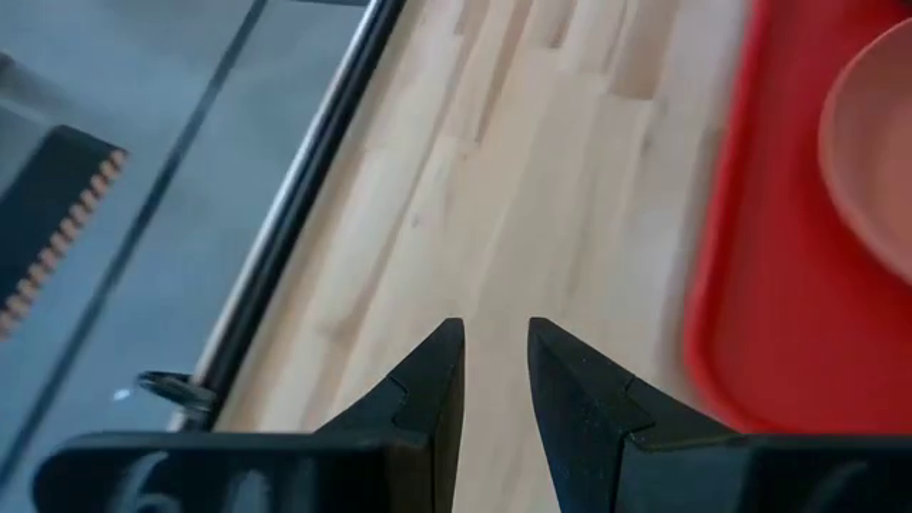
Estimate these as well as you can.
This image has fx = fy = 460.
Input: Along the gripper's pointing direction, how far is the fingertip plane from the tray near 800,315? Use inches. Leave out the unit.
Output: 7.4
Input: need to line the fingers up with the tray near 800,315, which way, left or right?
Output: right
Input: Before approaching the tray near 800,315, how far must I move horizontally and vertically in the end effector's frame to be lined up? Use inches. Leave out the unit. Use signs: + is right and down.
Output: (8.8, 3.4)
